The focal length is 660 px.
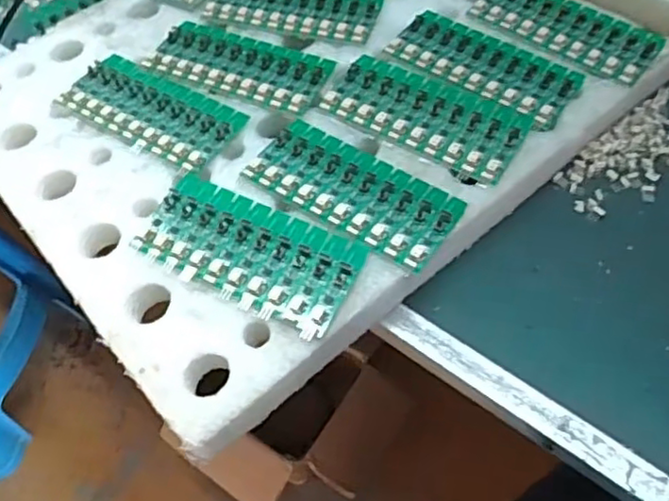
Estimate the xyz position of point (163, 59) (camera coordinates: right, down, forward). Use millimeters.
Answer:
(-130, -146, 503)

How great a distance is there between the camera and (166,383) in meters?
0.368

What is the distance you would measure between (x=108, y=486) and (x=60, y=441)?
125 millimetres

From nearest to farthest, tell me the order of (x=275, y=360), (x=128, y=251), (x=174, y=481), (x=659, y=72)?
(x=275, y=360), (x=128, y=251), (x=659, y=72), (x=174, y=481)

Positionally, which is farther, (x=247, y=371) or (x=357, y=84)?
(x=357, y=84)

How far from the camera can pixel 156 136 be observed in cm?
45.7

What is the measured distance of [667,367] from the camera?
0.381 m

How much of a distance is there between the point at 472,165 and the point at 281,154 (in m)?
0.127

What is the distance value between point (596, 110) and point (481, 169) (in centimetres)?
10.3

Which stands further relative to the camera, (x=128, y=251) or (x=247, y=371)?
(x=128, y=251)

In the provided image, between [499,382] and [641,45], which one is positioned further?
[641,45]

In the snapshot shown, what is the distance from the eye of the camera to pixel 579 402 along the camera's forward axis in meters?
0.375

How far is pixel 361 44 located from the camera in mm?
498

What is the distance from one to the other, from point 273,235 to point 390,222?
0.239 ft

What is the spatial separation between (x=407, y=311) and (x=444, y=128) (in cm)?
12.8

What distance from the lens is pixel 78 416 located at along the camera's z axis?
117.4cm

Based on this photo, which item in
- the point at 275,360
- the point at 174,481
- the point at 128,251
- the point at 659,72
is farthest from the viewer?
the point at 174,481

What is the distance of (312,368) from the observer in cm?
39.0

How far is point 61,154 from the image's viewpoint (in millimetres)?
469

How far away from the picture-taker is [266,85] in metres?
0.478

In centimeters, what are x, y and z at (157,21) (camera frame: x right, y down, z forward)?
(-14.4, -18.7, 53.4)

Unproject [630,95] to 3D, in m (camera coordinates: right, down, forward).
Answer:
(0.212, -0.111, 0.460)

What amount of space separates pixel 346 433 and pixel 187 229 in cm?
65.1
